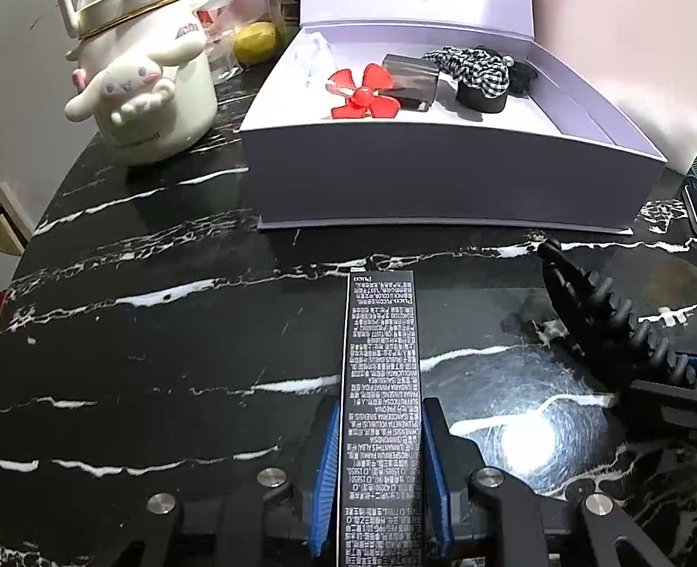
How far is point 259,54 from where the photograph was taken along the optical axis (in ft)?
1.18

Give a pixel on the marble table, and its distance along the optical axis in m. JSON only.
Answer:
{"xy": [138, 387], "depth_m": 0.138}

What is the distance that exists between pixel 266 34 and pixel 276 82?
0.23m

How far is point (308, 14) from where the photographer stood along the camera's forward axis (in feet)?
0.91

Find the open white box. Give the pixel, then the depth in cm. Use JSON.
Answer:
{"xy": [438, 172], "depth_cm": 16.1}

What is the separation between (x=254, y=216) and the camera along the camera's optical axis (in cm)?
19.8

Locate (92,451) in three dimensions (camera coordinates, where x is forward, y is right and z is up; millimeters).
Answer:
(118, -114, -69)

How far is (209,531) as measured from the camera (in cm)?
6.3

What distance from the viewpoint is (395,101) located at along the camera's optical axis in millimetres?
238

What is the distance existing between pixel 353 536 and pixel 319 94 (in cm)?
31.1

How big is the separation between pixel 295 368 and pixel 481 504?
9.0 centimetres

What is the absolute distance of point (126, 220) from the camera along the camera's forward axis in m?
0.21

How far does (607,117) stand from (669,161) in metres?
0.13

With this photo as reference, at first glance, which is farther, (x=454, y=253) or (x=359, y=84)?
(x=359, y=84)

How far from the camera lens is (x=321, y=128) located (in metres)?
0.15

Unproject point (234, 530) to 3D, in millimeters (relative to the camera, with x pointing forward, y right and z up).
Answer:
(60, -25, -50)

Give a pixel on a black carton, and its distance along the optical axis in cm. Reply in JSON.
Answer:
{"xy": [381, 417], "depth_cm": 10.8}

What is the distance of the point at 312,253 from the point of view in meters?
0.18

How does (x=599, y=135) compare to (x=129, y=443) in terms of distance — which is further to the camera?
(x=599, y=135)
